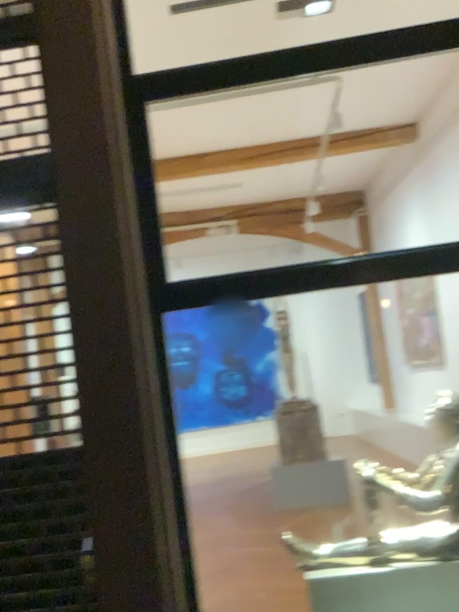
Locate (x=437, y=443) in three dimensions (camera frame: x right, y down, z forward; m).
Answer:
(0.75, 0.50, 3.15)

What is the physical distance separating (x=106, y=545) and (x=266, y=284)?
1083 millimetres

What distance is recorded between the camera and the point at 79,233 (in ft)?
9.94

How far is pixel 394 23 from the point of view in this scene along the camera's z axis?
10.5 ft

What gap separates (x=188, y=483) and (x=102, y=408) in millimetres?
428

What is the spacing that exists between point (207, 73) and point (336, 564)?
1932 mm

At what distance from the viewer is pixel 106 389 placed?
297 centimetres

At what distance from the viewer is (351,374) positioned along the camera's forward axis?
123 inches

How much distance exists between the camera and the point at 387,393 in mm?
3114

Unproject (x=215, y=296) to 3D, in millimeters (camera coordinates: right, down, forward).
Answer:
(-52, -38, 3145)

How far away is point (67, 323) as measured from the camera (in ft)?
9.96

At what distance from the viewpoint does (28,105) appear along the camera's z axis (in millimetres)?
3145

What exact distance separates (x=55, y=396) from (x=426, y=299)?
1.42m

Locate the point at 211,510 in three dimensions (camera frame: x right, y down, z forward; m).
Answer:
(-0.07, 0.74, 3.11)

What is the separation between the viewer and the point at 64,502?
3.09m

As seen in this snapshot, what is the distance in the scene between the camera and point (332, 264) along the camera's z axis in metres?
3.16
